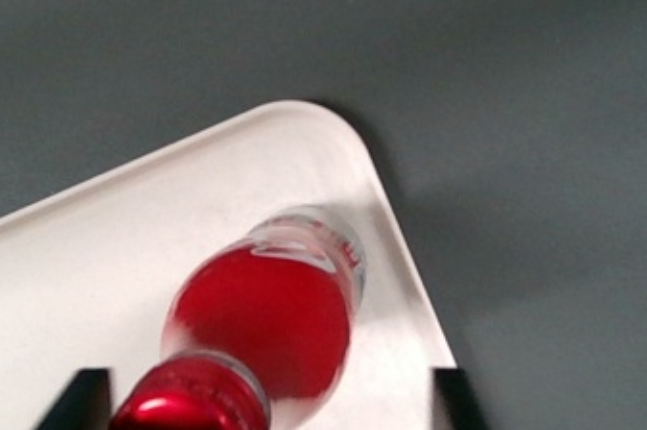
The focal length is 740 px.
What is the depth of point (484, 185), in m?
0.307
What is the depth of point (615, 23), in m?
0.301
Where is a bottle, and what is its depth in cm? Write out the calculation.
Position in the image: (258, 321)
Endpoints: (164, 327), (319, 407)
Apparent span = sqrt((319 - 164)^2 + (407 - 327)^2) = 174 px
Actual span ≈ 4.4 cm
Depth = focal length * actual span / apparent span = 740 * 4.4 / 174 = 18.7 cm
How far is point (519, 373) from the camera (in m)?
0.306
